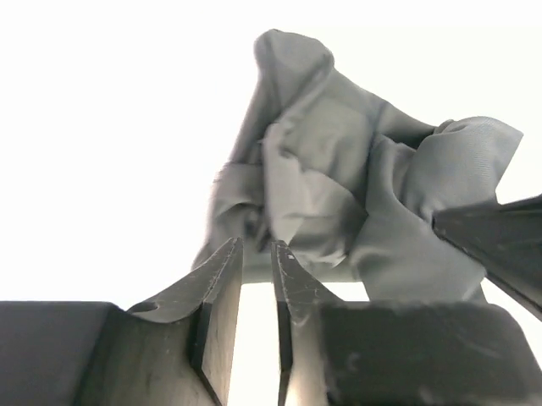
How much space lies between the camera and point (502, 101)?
392 mm

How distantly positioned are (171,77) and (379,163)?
0.172 meters

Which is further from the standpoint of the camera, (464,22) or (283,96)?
(464,22)

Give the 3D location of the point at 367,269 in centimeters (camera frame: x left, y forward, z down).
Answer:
(-8.0, 26.3, 4.9)

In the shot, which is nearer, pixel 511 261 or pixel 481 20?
pixel 511 261

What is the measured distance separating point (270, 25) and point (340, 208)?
153 mm

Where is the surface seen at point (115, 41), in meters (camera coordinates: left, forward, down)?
(0.094, 0.203, -0.104)

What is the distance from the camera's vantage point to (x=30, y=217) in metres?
0.207

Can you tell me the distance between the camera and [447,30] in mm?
324

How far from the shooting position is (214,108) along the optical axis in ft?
0.792

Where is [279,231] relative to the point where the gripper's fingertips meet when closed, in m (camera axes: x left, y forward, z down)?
(-0.015, 0.096, 0.000)

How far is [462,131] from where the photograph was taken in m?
0.212

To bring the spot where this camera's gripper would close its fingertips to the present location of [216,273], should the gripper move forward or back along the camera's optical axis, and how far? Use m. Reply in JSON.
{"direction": "back", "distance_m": 0.049}

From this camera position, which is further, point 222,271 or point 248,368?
point 248,368

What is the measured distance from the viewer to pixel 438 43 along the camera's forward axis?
323mm

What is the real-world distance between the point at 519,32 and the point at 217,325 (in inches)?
18.82

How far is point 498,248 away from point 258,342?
22.2 cm

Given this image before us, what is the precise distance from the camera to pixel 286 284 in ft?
0.299

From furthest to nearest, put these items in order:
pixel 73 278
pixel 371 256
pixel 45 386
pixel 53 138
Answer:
1. pixel 371 256
2. pixel 73 278
3. pixel 53 138
4. pixel 45 386

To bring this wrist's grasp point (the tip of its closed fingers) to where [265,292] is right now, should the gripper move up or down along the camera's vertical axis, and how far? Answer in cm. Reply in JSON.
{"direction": "down", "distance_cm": 6.0}

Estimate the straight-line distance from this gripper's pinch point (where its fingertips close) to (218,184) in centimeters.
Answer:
11.2

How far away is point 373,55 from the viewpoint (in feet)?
0.960

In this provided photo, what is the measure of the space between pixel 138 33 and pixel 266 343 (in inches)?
11.01

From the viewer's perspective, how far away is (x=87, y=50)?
19.8cm

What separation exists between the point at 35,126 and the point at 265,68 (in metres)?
0.156

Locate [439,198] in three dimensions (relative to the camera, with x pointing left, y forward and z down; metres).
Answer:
(-0.112, 0.215, -0.007)

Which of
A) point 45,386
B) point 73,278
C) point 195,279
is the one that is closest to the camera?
point 45,386
